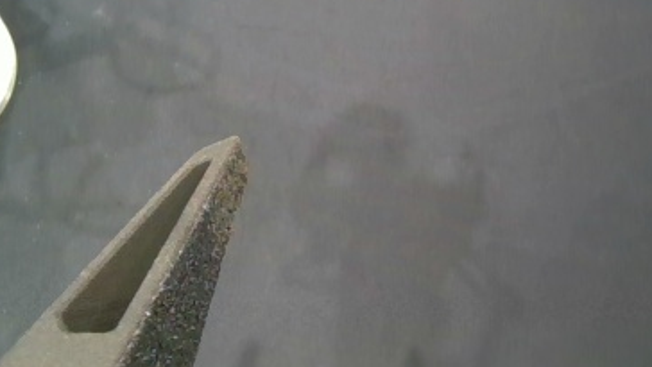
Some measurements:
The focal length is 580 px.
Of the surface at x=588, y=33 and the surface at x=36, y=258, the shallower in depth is the surface at x=36, y=258.
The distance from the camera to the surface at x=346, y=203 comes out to 400 mm.
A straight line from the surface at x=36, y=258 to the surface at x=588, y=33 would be 435 mm long.
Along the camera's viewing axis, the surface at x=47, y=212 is 382 mm out.
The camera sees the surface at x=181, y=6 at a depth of 434 mm.
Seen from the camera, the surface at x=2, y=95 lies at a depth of 395 mm.
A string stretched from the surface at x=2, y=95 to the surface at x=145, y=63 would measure 86 mm.
